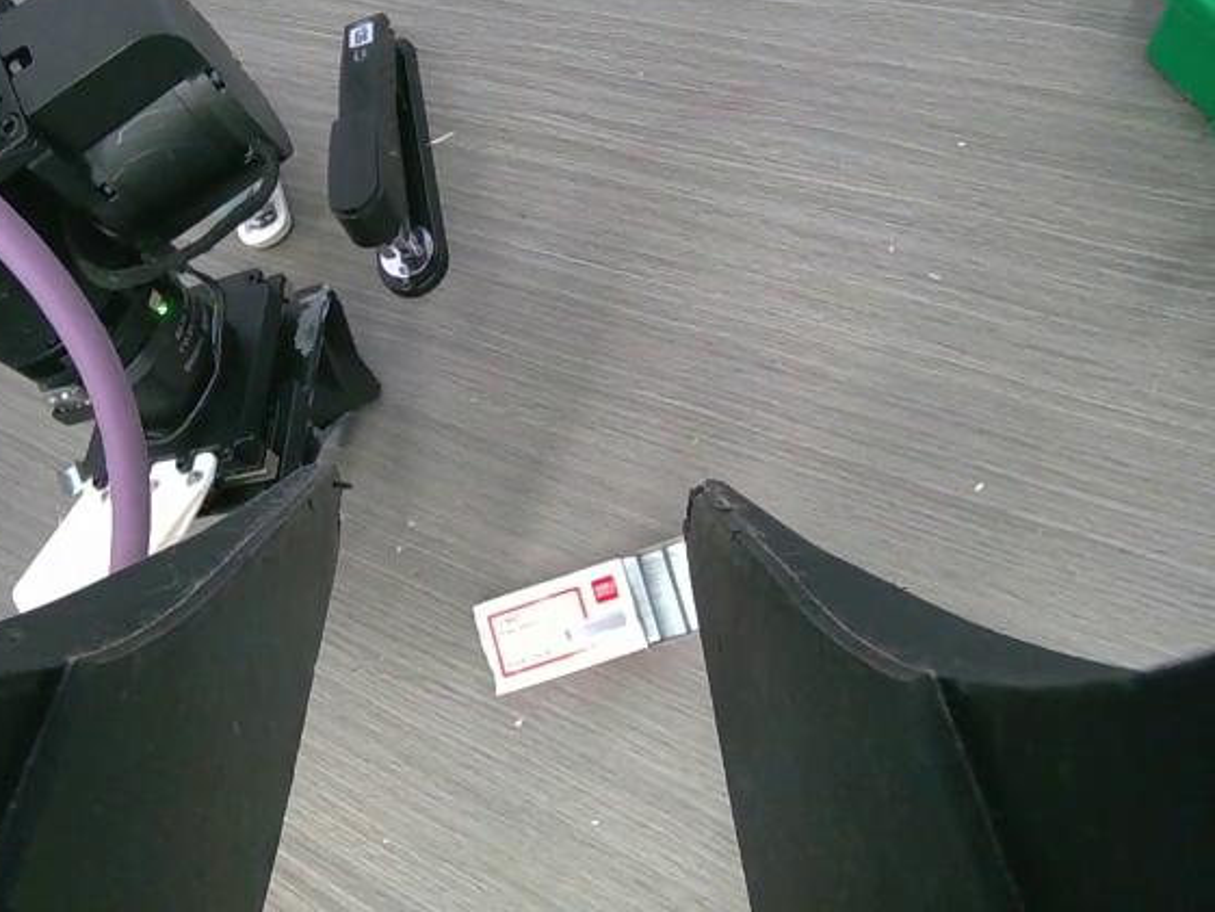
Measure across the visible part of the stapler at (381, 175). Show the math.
Physical span: about 14.5 cm
Edges: (356, 21), (400, 293)
Apparent span = sqrt((400 - 356)^2 + (293 - 21)^2) = 276 px
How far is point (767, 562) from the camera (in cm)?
10.2
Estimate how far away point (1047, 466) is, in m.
0.329
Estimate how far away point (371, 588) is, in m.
0.395
